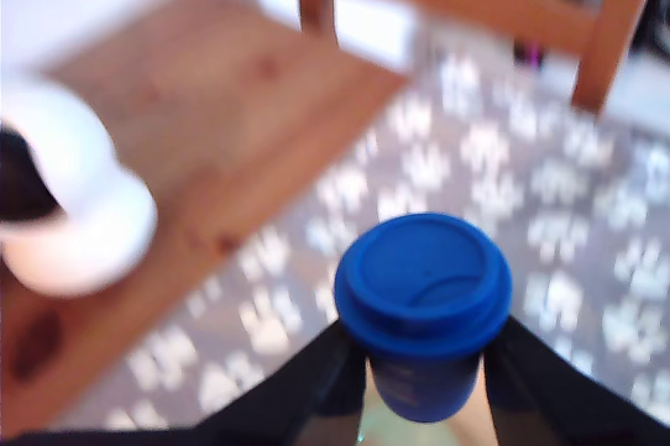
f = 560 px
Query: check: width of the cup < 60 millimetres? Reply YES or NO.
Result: YES
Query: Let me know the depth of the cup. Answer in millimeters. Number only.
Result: 100
